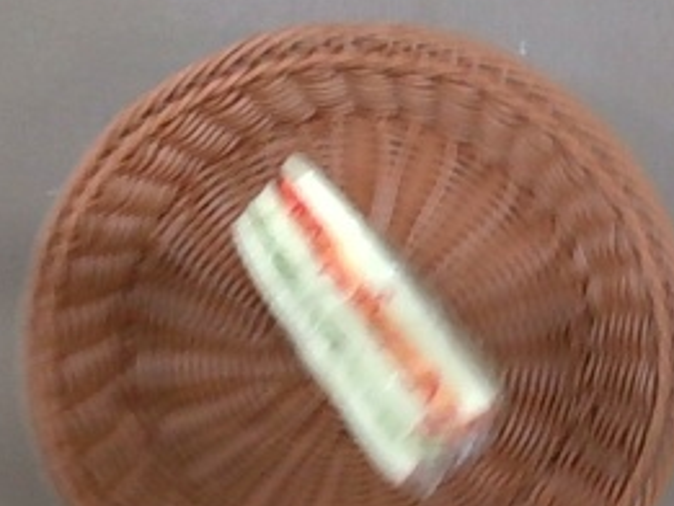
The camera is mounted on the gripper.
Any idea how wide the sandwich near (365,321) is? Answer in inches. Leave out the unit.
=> 2.2
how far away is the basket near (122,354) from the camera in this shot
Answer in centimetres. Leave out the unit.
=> 47.7
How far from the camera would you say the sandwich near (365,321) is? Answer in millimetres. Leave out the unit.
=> 388
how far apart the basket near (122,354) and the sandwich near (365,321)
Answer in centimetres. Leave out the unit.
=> 14.6
